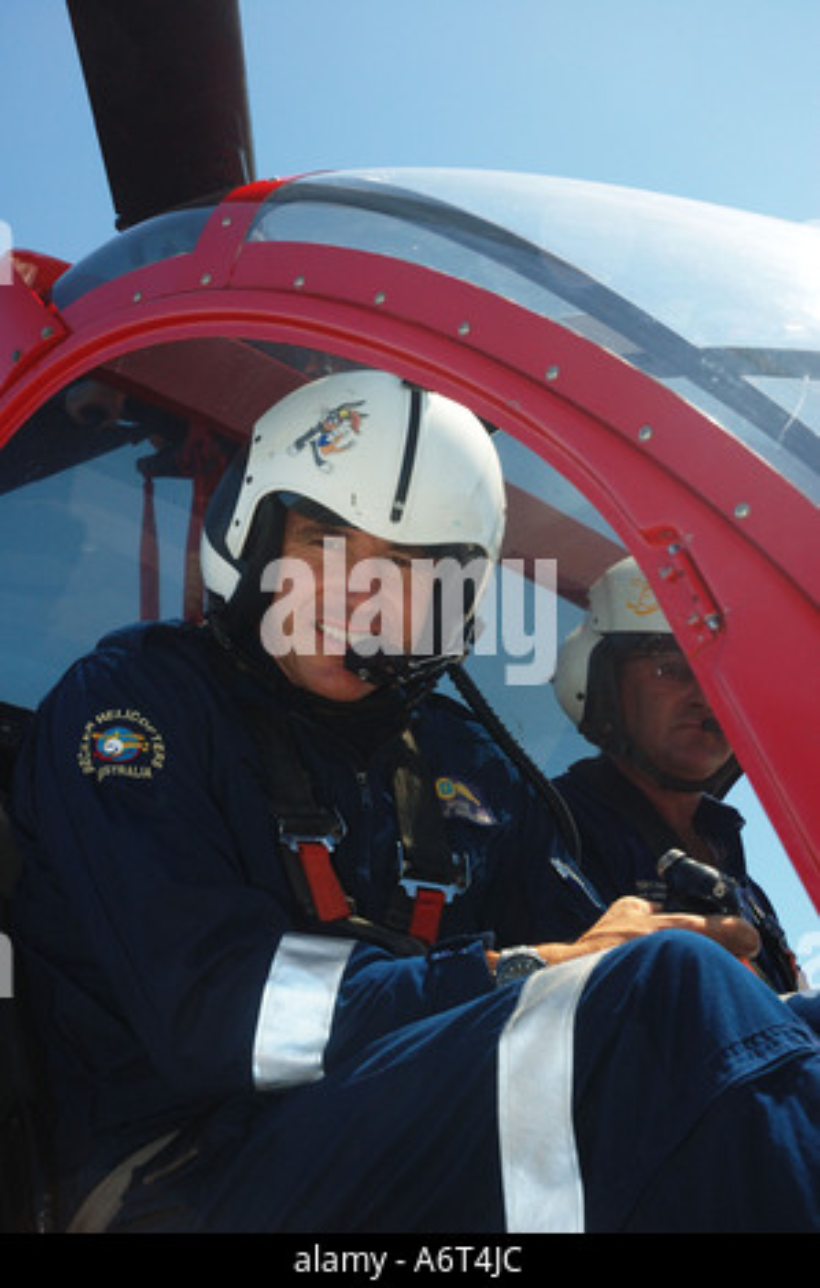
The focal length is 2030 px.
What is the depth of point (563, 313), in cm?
161.0
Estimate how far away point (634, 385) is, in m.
1.552
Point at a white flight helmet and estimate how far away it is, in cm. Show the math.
Position in the image: (355, 478)
Edges: (209, 511), (492, 445)
Span in the image = √((492 − 209)² + (511 − 445)²) = 291 px
True span ≈ 27.0 cm
Depth = focal length × true span ÷ span in the image = 2030 × 27.0 ÷ 291 = 188.4 cm
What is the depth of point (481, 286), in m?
1.644
